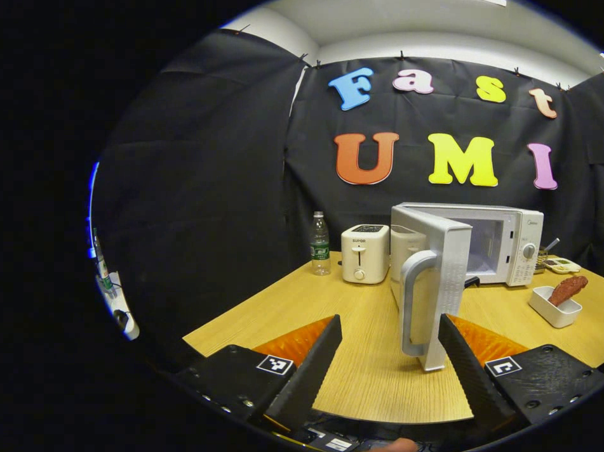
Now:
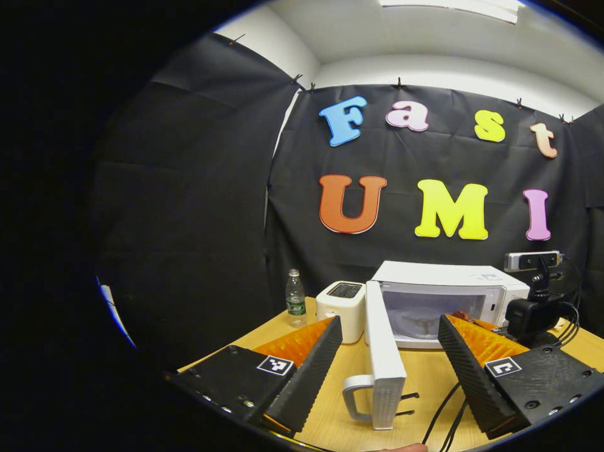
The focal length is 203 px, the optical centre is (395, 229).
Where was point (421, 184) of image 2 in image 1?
[431, 137]
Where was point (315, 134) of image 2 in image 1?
[327, 101]
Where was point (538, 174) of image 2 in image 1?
[541, 131]
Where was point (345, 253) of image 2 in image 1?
[362, 204]
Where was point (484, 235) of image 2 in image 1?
[495, 182]
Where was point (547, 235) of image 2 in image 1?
[553, 185]
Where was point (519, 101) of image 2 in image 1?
[516, 69]
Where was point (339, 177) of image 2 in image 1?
[353, 135]
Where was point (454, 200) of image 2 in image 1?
[463, 150]
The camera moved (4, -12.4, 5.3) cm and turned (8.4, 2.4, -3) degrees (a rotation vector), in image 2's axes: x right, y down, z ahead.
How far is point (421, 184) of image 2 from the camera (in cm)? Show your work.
Same point in image 1: (431, 137)
Lens distortion: too large to triangulate
Depth by eye ≈ 88.7 cm
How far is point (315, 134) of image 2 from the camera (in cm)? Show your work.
Same point in image 1: (327, 101)
Lens distortion: too large to triangulate
Depth by eye ≈ 89.6 cm
